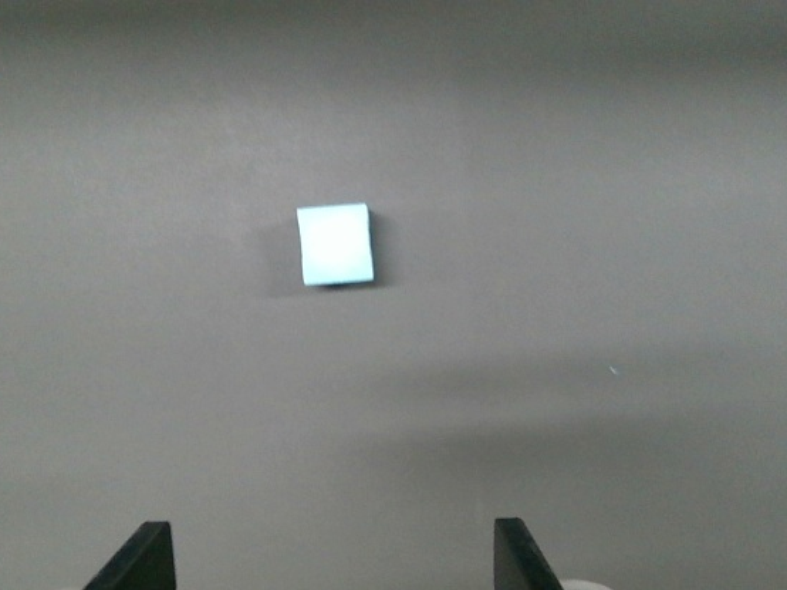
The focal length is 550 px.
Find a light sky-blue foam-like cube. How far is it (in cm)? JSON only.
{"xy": [335, 255], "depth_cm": 47.1}
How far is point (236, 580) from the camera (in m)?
0.564
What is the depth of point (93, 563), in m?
0.561
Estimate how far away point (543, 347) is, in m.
0.527
